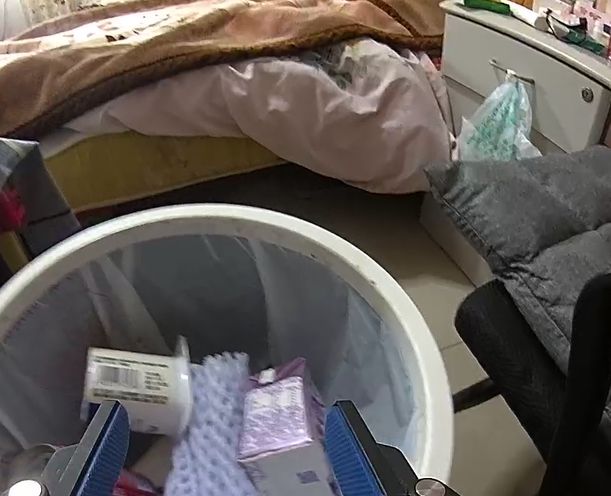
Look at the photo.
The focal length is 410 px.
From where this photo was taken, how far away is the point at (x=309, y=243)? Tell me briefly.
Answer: 22.6 cm.
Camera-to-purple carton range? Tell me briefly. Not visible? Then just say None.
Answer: 16.7 cm or so.
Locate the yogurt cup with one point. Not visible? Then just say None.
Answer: (x=137, y=391)
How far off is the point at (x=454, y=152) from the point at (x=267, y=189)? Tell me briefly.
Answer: roughly 45.2 cm
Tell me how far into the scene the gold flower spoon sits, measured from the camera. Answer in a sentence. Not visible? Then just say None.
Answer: None
